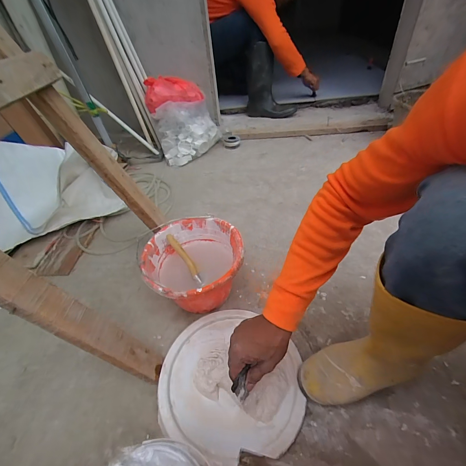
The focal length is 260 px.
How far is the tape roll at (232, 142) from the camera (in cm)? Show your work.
Endpoints: (223, 142), (240, 142)
Physical span ≈ 9.2 cm
Apparent span = 240 − 223 = 17 px
Distance from the camera = focal length × physical span / apparent span = 260 × 9.2 / 17 = 140.7 cm
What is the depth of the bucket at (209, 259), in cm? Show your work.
Endpoints: (139, 261), (243, 261)
Physical span ≈ 26.2 cm
Apparent span = 243 − 139 = 104 px
Distance from the camera = focal length × physical span / apparent span = 260 × 26.2 / 104 = 65.5 cm
